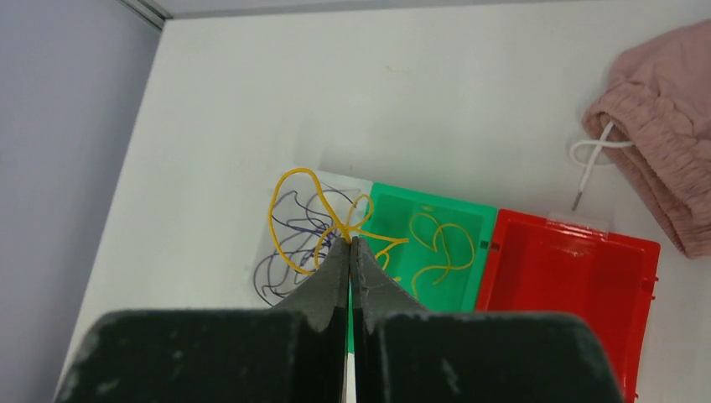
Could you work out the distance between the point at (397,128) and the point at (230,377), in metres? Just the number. 0.441
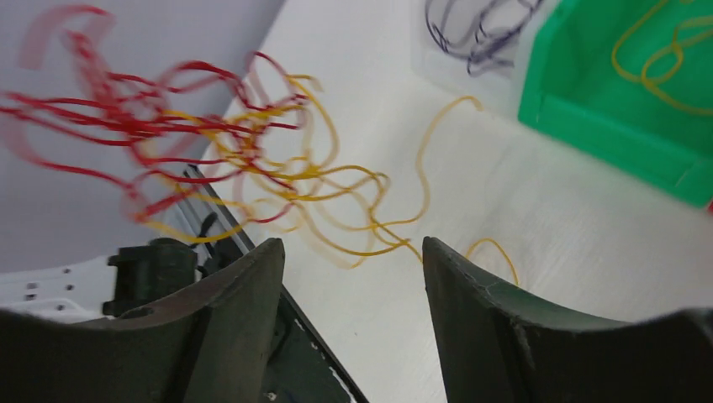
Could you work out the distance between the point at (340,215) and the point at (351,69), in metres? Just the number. 0.184
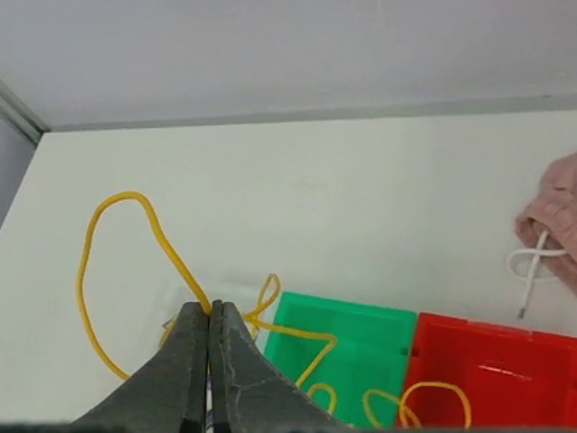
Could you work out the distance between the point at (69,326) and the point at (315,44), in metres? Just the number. 0.433
